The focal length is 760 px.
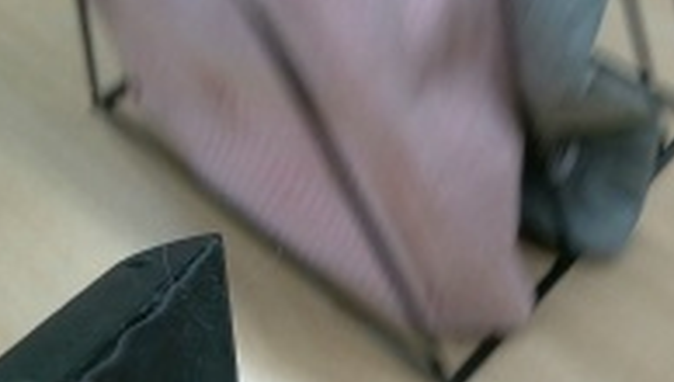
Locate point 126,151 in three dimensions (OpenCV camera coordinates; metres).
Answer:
(-0.078, -0.015, 0.311)

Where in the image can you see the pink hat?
(328, 26)

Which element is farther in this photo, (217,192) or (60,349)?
(217,192)

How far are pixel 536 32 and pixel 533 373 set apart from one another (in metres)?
0.109

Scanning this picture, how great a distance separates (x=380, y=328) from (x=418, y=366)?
0.019 m

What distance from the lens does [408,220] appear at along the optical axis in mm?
203

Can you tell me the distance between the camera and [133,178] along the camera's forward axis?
0.301 m

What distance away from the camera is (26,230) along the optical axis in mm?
291

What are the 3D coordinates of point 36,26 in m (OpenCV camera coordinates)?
(-0.129, -0.072, 0.367)

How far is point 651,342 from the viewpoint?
0.752ft

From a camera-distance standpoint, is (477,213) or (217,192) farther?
(217,192)

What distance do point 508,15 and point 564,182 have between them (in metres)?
0.077

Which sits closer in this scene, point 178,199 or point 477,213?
point 477,213

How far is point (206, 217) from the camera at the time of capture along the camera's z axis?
11.22 inches

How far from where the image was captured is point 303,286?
260 millimetres

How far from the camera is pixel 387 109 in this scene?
183 mm

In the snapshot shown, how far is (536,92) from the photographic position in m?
0.191

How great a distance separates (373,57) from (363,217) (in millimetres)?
51
